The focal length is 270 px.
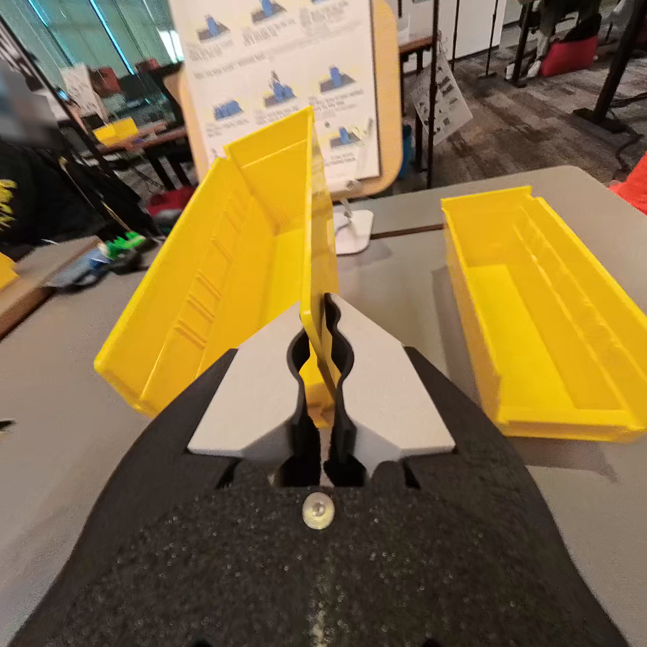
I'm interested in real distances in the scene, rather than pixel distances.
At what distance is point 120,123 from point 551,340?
11.068 ft

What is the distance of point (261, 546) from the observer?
4.5 cm

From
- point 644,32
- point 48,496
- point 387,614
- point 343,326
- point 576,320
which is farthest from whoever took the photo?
point 644,32

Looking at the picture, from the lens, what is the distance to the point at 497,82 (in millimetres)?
3396

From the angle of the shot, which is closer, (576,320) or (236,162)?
(576,320)

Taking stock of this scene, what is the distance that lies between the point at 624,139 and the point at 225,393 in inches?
114.03

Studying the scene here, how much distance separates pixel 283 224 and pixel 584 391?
1.170 feet

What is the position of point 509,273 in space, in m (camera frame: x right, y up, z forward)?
(0.267, 0.072, 0.390)

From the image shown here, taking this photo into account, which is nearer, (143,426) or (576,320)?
(576,320)

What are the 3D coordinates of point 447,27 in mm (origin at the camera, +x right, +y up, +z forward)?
(1770, 4237, 3890)

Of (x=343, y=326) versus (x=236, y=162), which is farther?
(x=236, y=162)

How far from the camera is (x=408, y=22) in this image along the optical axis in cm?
170.2

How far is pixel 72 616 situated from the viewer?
39mm

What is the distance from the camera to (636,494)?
207 mm

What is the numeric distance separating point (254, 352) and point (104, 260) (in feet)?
2.749

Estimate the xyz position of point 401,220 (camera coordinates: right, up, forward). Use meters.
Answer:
(0.162, 0.213, 0.561)

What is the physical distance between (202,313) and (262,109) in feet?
1.301

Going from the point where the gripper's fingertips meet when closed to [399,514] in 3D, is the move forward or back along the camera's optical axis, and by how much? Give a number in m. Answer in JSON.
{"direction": "back", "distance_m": 0.103}

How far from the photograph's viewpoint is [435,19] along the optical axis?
1302mm

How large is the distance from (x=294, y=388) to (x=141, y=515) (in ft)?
0.137

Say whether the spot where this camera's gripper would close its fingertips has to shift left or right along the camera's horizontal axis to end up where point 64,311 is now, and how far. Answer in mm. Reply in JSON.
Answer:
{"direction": "left", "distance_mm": 599}

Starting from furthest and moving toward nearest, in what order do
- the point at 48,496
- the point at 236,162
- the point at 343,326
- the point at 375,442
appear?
the point at 48,496 > the point at 236,162 > the point at 343,326 > the point at 375,442

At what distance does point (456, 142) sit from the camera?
2.408 meters

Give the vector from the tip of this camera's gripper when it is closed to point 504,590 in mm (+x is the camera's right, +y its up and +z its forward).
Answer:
(28, -55, -112)

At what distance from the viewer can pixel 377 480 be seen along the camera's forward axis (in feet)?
0.187

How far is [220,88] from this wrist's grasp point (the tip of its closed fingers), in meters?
0.470

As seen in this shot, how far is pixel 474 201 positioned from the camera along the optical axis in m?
0.366
